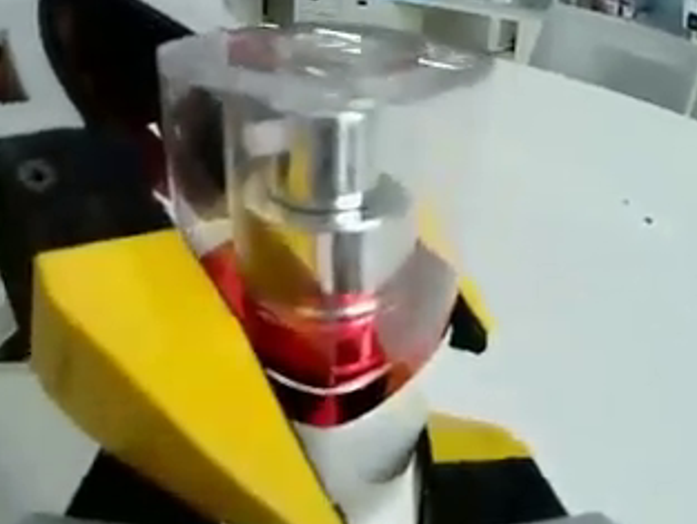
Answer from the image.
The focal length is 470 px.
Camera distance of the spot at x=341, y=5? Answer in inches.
100.1 inches
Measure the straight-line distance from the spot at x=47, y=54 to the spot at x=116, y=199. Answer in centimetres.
4.1 centimetres
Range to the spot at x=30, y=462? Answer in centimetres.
15.7 centimetres
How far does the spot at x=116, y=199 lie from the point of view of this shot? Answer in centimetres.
5.8 centimetres
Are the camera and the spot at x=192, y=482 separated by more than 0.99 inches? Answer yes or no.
yes
